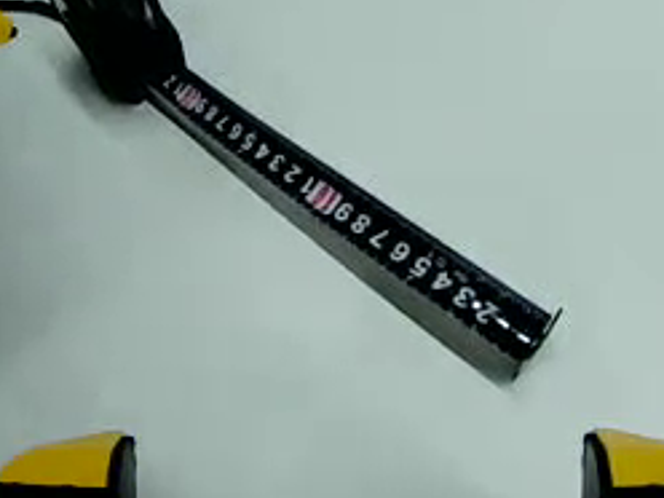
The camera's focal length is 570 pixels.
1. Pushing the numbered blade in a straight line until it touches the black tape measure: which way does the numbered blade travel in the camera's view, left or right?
left
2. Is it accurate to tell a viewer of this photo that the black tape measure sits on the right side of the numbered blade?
no
